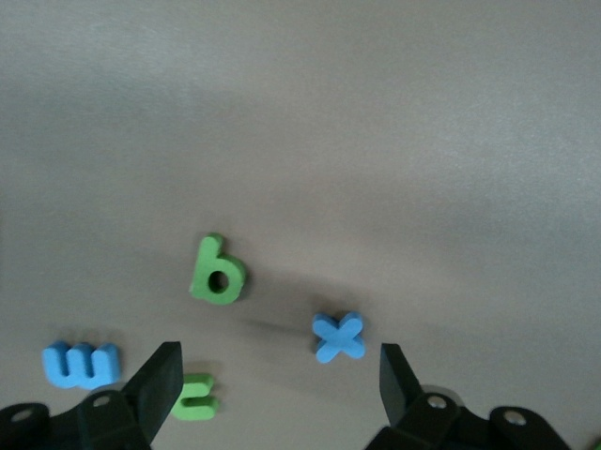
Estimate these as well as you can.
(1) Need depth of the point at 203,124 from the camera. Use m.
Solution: Around 0.165 m.
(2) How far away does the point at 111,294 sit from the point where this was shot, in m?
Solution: Around 0.188 m.
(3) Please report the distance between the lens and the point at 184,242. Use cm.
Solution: Around 17.9 cm.
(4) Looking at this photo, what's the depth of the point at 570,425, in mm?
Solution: Around 191 mm.
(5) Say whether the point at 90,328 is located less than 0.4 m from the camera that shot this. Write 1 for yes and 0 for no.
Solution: 1
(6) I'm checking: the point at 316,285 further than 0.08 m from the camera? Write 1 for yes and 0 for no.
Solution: 1
